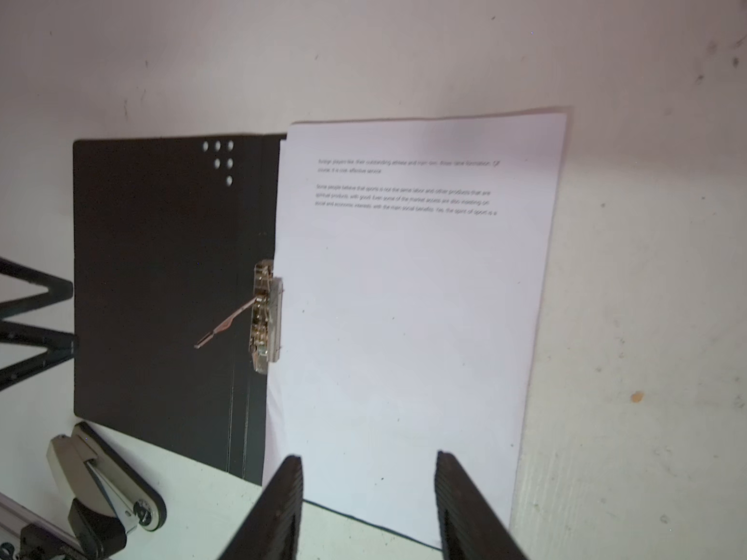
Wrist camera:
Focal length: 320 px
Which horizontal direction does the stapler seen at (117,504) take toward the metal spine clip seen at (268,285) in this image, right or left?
right

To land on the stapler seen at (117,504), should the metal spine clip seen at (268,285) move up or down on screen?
down

